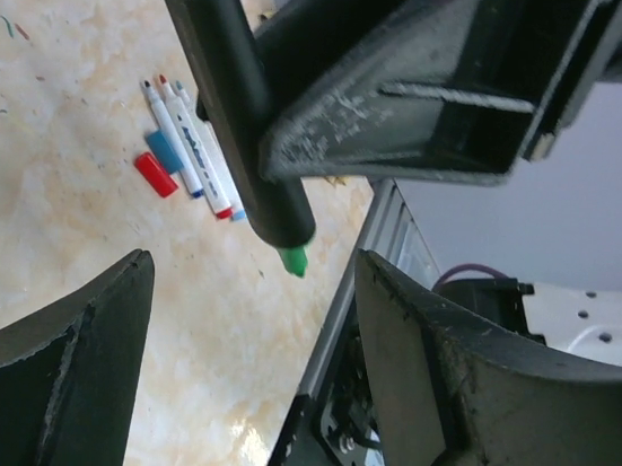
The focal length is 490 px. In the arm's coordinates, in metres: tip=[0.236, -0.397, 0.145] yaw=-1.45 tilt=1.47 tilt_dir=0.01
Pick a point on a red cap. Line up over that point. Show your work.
Red cap: at (150, 168)
Spot straight below the gripper: (252, 263)
Gap right in the image ≈ 0.045 m, ignoring height (the point only appears left of the landing spot because of the viewpoint)
Gap up in the image ≈ 0.117 m
Image right, in the arm's axes = (cos(yaw), sin(yaw)) = (cos(-1.45), sin(-1.45)) = (0.121, -0.993)
Image up, in the arm's axes = (-sin(yaw), cos(yaw)) = (0.993, 0.121)
Move = gap right * image right + gap up * image up = 0.045 * (0.121, -0.993) + 0.117 * (0.993, 0.121) = (0.122, -0.031) m
Target = tip + move = (0.236, -0.397) + (0.122, -0.031) = (0.358, -0.428) m
Length of the move = sqrt(0.122^2 + (-0.031)^2) = 0.126 m
Lined up already (within 0.02 m)? 0.126 >= 0.02, so no
